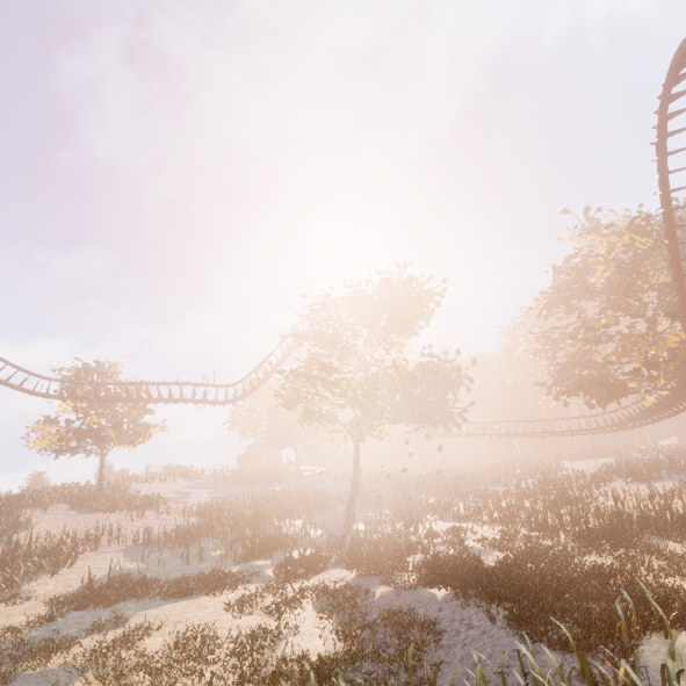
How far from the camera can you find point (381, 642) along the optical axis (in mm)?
9917

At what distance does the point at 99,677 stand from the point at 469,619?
9661mm

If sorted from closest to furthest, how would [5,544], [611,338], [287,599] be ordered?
[287,599], [5,544], [611,338]

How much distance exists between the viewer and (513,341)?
64.4 m

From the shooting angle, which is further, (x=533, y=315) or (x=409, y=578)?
(x=533, y=315)

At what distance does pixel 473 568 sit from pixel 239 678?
9.87 metres

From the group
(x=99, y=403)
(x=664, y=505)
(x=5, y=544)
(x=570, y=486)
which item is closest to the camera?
(x=664, y=505)

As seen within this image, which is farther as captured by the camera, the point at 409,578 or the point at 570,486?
the point at 570,486

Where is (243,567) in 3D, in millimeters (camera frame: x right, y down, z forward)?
(-4646, 10502, 17914)

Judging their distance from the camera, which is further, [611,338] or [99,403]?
[99,403]

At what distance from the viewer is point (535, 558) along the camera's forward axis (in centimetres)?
1486

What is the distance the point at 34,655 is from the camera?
35.9ft

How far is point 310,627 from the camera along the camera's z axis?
37.2 feet

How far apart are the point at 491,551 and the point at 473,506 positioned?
10202 mm

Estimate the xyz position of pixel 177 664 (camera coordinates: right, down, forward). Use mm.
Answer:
(-4262, 8291, 9967)

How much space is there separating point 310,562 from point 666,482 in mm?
28379

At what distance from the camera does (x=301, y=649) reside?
1009cm

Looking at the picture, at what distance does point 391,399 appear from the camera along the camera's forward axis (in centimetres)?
1907

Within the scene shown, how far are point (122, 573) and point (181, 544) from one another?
5216mm

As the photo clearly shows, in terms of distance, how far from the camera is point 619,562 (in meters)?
14.5

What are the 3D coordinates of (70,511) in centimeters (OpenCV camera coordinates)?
(-2129, 1313, 3012)

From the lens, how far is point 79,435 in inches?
1219

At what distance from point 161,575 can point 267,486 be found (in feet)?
81.1
